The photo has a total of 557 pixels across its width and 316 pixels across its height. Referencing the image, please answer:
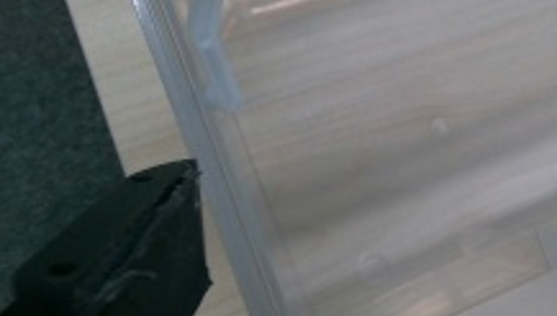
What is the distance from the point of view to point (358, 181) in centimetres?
21.1

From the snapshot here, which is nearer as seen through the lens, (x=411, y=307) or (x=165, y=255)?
(x=165, y=255)

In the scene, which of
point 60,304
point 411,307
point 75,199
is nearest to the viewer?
point 60,304

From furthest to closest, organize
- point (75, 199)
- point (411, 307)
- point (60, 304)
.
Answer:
point (75, 199) > point (411, 307) > point (60, 304)

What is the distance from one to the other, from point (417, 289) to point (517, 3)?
123mm

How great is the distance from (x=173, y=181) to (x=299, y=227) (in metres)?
0.119

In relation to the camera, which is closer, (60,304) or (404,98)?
(60,304)

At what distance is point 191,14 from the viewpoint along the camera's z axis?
22.2 centimetres

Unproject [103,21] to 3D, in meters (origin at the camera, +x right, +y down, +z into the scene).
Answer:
(-0.064, -0.051, 0.224)

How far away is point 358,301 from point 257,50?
10.3 centimetres

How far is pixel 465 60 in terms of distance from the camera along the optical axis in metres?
0.215

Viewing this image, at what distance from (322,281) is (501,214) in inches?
2.93

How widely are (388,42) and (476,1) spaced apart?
1.61 inches

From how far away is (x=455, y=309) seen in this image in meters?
0.204

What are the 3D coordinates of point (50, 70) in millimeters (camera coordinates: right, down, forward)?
(-316, -123, 853)

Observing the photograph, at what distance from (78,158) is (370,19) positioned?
2.271ft

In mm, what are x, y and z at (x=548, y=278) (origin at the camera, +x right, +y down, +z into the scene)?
(105, 47, 203)

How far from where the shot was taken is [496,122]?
0.211 m

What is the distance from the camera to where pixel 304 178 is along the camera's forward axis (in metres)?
0.212

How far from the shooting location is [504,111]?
0.212 m

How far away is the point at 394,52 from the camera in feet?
0.710

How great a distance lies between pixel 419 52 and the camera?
21.6cm

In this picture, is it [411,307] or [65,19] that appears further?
[65,19]
